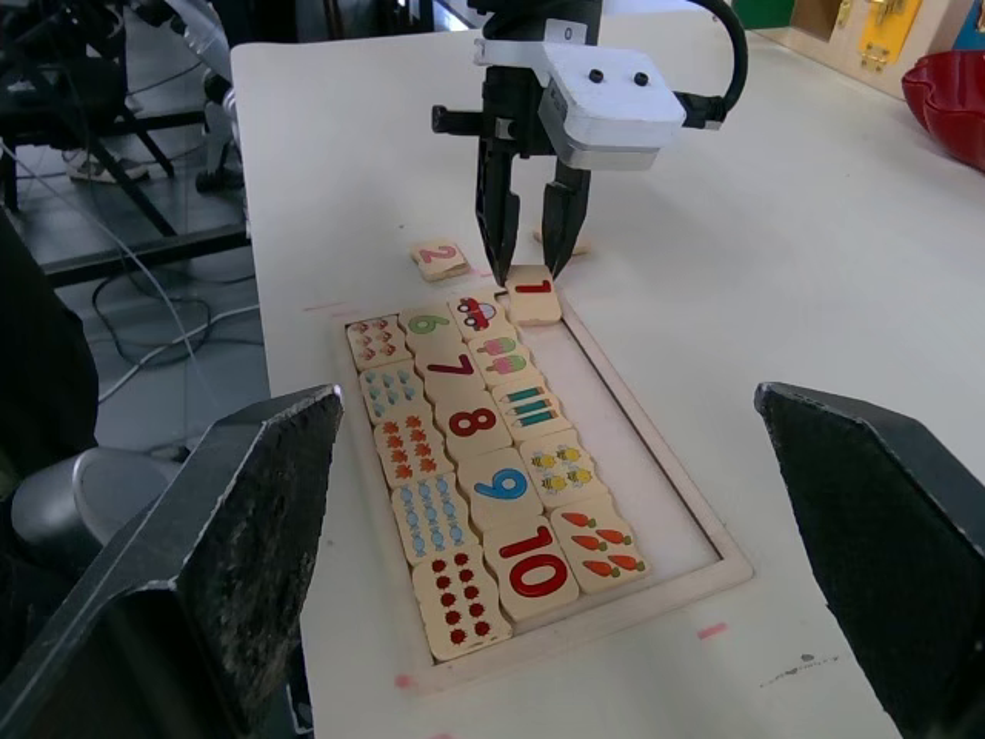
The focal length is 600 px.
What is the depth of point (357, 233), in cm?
39.6
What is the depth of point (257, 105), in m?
0.56
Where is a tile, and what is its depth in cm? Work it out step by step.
Location: (525, 555)
Edge pixels: (514, 522), (546, 610)
Apparent size = √((546 - 514)² + (610 - 522)²) = 94 px
Physical size ≈ 3.5 cm
Distance from the camera = focal length × physical size / apparent size = 600 × 3.5 / 94 = 22.3 cm
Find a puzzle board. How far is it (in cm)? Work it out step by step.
Location: (617, 507)
Edge pixels: (370, 511), (651, 425)
Apparent size = √((651 - 370)² + (511 - 425)²) = 294 px
Physical size ≈ 12.9 cm
Distance from the camera = focal length × physical size / apparent size = 600 × 12.9 / 294 = 26.3 cm
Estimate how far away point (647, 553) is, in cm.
22.8
